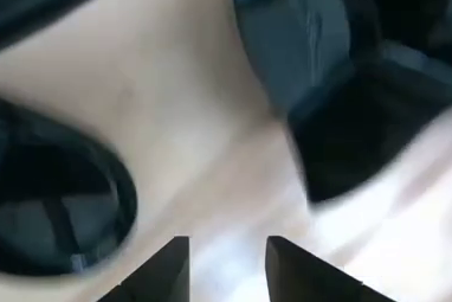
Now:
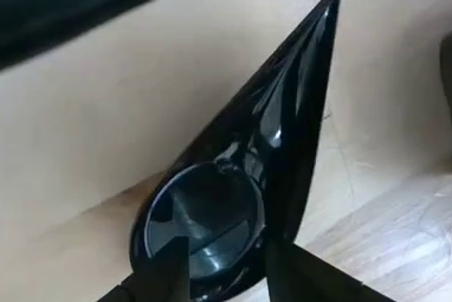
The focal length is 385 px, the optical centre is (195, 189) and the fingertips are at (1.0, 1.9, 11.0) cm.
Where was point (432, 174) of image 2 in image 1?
[261, 129]
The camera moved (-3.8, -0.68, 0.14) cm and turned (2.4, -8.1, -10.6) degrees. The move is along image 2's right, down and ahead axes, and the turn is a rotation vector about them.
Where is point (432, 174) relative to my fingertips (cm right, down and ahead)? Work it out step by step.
Same point in image 1: (261, 129)
Lens distortion: small
Without the rotation = (261, 129) rotated by (-2.4, 8.1, 10.6) degrees = (327, 162)
Shift in x = 327 - 432 = -105 px
Pixels from centre = 327 - 195 = 132 px
Depth = (focal length * move right - pixels from centre * move ahead) / shift = (385 * (-3.8) - 132 * 0.14) / (-105) = (-1463 - 18.48) / (-105) = -1481.48 / (-105) = 14.1 cm
Right of the camera = (x - centre x) * depth / focal length = (432 - 195) * 14.1 / 385 = 8.7 cm
Down from the camera = (y - centre y) * depth / focal length = (174 - 189) * 14.1 / 385 = -0.5 cm
Offset = (right, down, depth) - fingertips = (8.7, -0.5, 14.1) - (1.0, 1.9, 11.0) = (7.7, -2.4, 3.1) cm
Between the fingers? no
